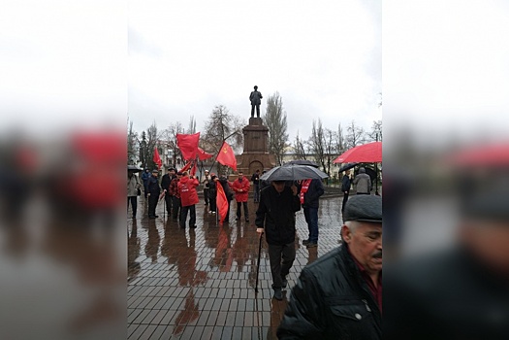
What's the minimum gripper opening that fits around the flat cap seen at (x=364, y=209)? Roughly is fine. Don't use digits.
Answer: sixteen centimetres
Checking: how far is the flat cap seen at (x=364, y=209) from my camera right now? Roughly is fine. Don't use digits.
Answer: two hundred eighty-eight centimetres
